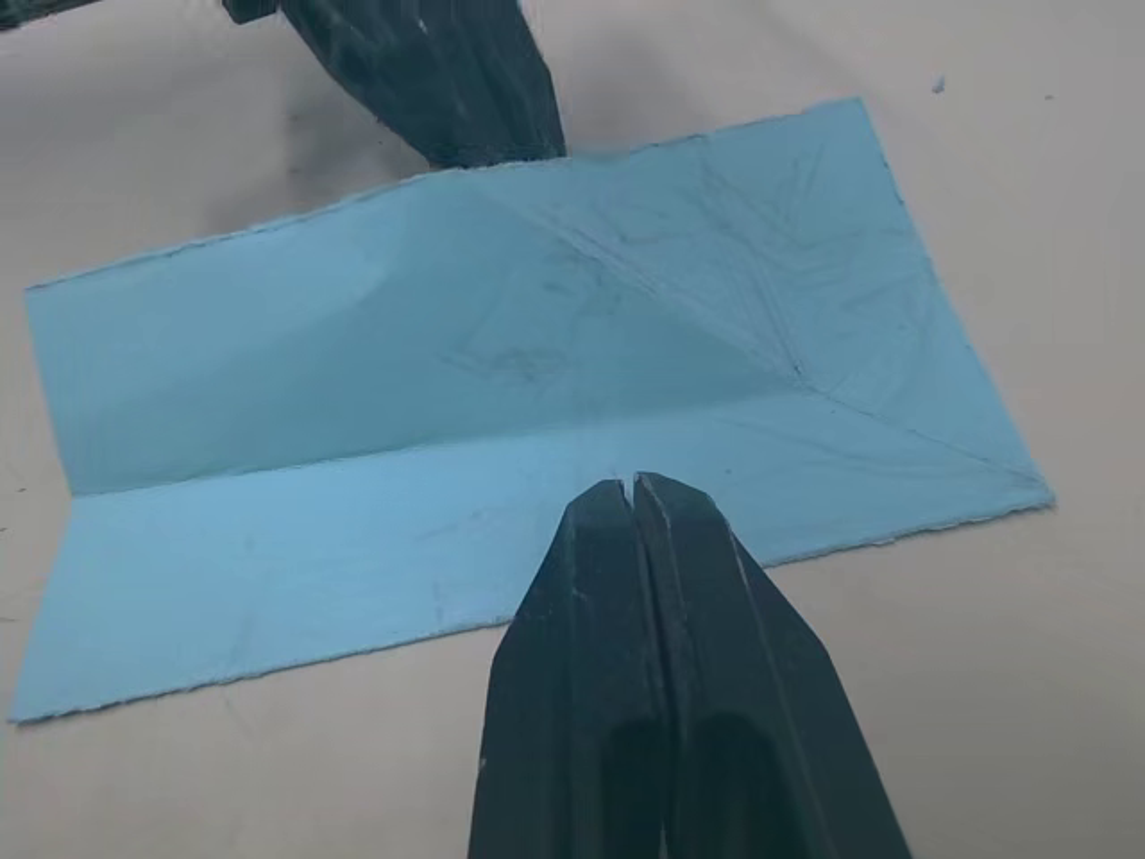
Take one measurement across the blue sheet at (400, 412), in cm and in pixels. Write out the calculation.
Physical size ≈ 15.1 cm
Edges: (69, 483), (943, 297)
Size in the image = √((943 - 69)² + (483 - 297)²) = 894 px
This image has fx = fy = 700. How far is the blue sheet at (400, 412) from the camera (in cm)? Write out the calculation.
Distance = focal length · physical size / size in the image = 700 · 15.1 / 894 = 11.8 cm
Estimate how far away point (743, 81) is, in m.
0.17
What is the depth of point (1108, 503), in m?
0.10
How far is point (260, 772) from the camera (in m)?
0.09
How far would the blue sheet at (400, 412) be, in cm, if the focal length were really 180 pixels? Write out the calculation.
Distance = focal length · physical size / size in the image = 180 · 15.1 / 894 = 3.0 cm
